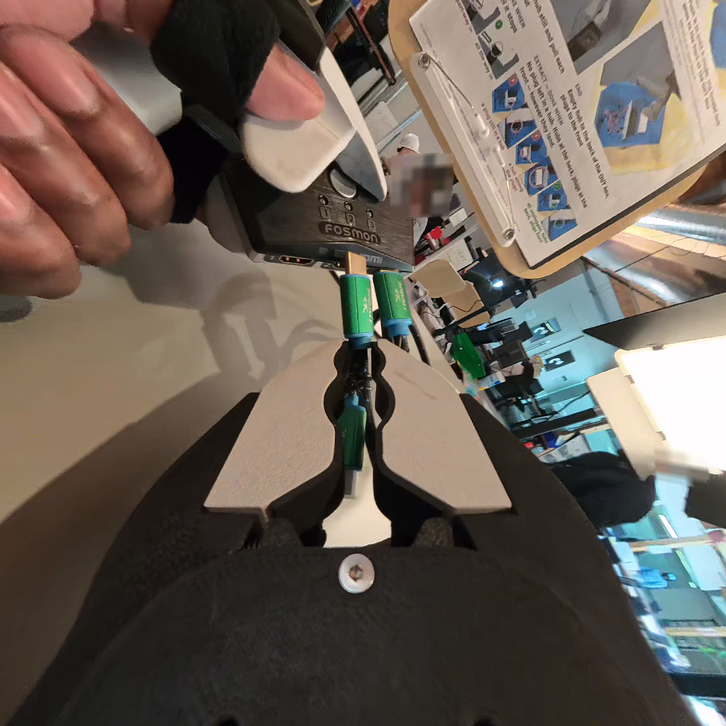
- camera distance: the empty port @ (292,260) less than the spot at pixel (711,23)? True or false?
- true
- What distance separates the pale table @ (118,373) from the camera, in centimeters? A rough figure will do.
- ~12 cm
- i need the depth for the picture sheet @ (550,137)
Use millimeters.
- ~324 mm
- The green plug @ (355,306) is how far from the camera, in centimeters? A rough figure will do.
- ~12 cm
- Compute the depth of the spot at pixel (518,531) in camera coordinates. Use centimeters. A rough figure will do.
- ~6 cm
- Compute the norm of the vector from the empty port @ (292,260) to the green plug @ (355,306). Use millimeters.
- ~35 mm
